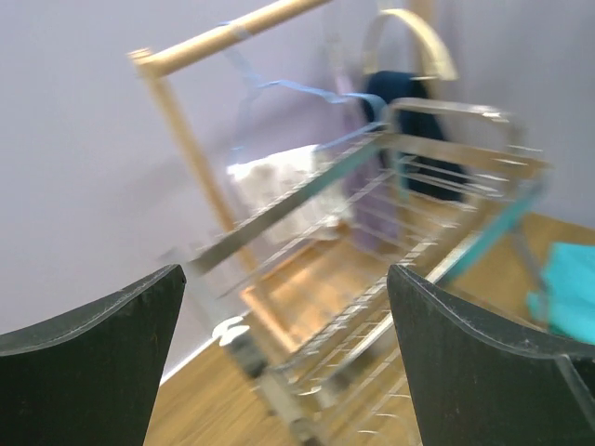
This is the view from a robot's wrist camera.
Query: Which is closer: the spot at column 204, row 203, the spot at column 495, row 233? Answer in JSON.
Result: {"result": "spot at column 495, row 233"}
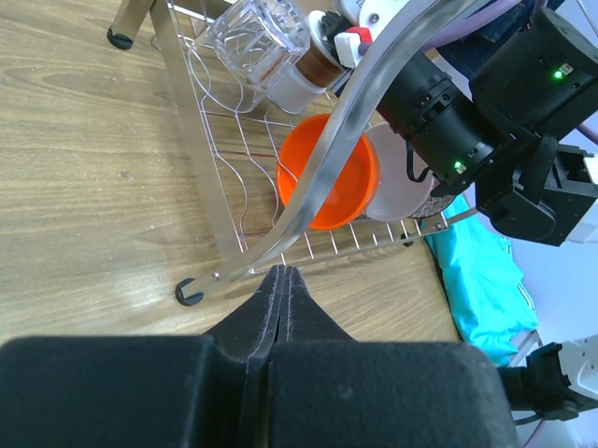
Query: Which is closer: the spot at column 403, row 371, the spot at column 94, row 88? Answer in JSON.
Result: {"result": "spot at column 403, row 371"}
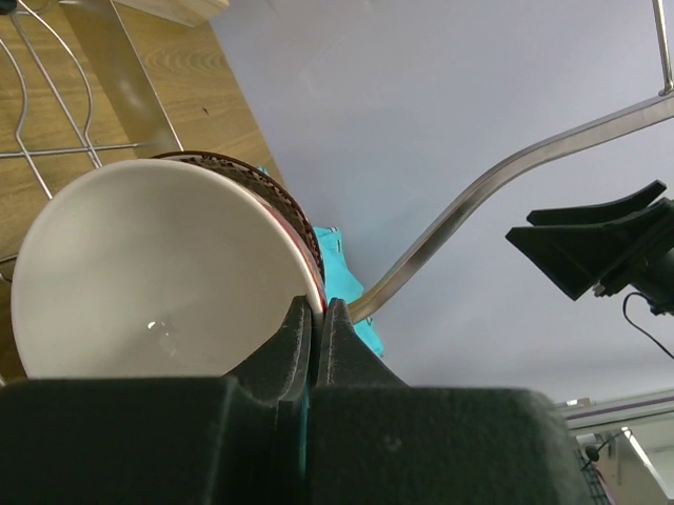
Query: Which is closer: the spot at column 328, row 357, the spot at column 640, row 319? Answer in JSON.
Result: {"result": "spot at column 328, row 357"}
